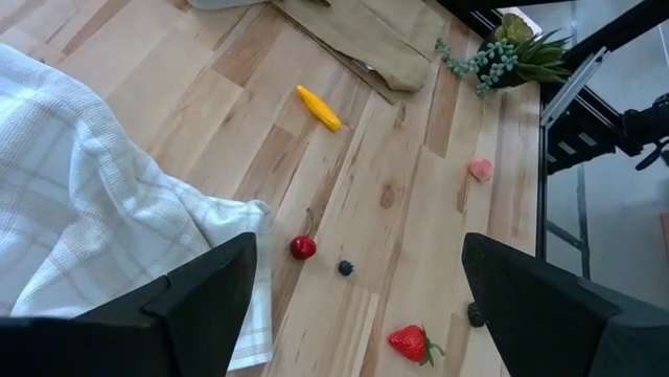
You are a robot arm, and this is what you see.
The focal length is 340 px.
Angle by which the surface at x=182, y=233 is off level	32 degrees
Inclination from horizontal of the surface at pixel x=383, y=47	7 degrees
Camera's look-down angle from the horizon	57 degrees
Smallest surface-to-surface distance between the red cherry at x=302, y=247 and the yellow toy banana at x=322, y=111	13.3 centimeters
